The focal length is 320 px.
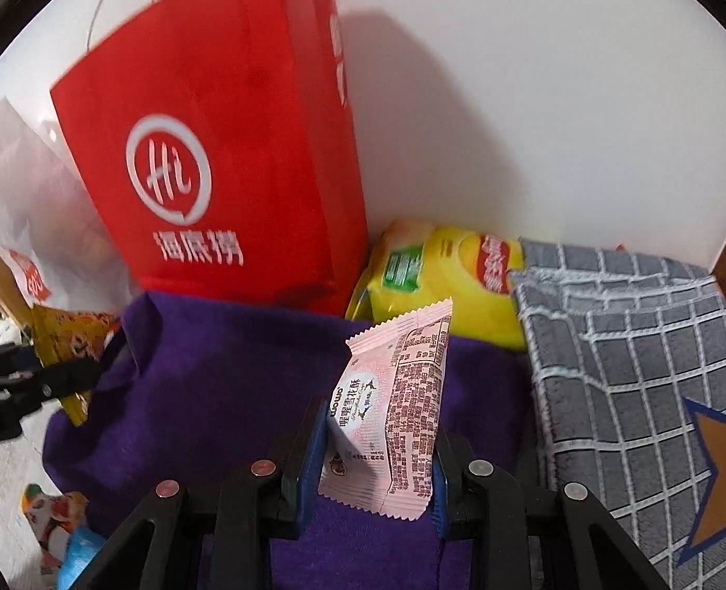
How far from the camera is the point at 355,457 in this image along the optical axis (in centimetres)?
9.5

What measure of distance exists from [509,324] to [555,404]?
8.6 centimetres

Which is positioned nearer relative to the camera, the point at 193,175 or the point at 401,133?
the point at 193,175

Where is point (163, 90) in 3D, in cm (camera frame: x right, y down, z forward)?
(-11.4, -12.1, 13.0)

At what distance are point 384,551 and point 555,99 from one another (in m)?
0.339

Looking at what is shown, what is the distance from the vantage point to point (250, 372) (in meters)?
0.234

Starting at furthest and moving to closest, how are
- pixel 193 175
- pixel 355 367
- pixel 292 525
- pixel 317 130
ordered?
pixel 193 175
pixel 317 130
pixel 355 367
pixel 292 525

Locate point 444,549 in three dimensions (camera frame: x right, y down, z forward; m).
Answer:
(0.043, 0.132, 0.126)

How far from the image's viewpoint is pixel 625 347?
182 mm

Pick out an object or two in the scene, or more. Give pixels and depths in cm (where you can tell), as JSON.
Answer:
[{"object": "yellow packet", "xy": [69, 346]}, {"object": "pink snack packet", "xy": [397, 414], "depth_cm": 9.3}, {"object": "yellow chip bag", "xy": [444, 284], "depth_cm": 23.3}]

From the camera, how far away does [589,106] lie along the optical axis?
182mm

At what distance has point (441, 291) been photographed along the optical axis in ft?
0.756

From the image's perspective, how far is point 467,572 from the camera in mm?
104

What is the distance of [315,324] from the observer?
229mm

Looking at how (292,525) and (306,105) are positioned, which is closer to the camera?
(292,525)

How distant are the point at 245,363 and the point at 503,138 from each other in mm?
280

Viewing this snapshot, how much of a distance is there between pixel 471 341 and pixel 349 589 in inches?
6.86

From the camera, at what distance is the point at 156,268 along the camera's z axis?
0.254 metres
